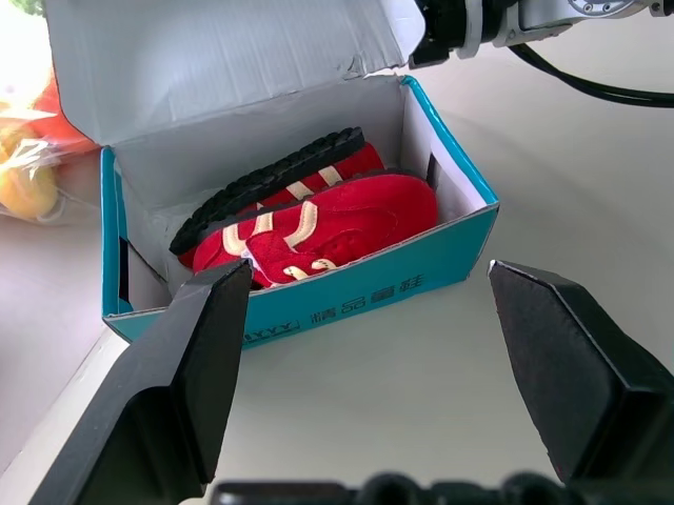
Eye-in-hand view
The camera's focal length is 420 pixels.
Now determine: the spot at <568, 346> or the spot at <131, 85>, which is farther from the camera?
Answer:
Farther: the spot at <131, 85>
Now determine: the spot at <453, 271> or the spot at <269, 291>, which is farther from the camera?
Answer:
Farther: the spot at <453, 271>
Now determine: the spot at <626, 376> or the spot at <103, 189>, which is farther from the camera?
Answer:
Farther: the spot at <103, 189>
Need depth of the spot at <179, 250> from the camera.
Answer:
About 27.0 cm.
what is distance between the spot at <269, 291> and the spot at <626, 376>
Answer:
Looks like 15.7 cm.
